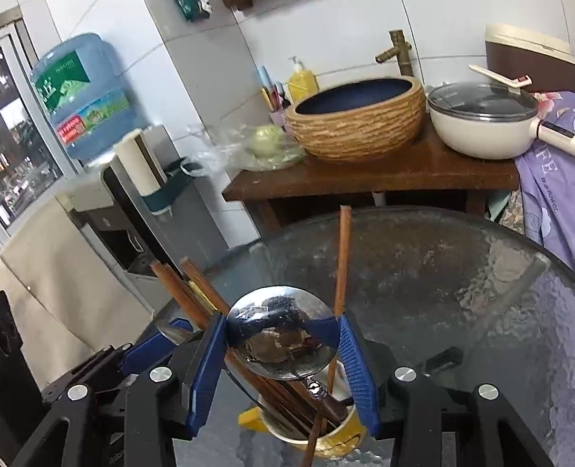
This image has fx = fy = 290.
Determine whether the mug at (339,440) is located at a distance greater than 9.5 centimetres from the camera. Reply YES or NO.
YES
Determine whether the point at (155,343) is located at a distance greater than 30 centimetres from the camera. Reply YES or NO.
NO
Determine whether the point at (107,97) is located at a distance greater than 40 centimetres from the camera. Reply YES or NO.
YES
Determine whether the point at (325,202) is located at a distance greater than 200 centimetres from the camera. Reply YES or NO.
NO
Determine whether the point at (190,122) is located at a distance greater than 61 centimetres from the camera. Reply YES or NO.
YES
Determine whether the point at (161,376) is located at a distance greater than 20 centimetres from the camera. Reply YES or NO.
NO
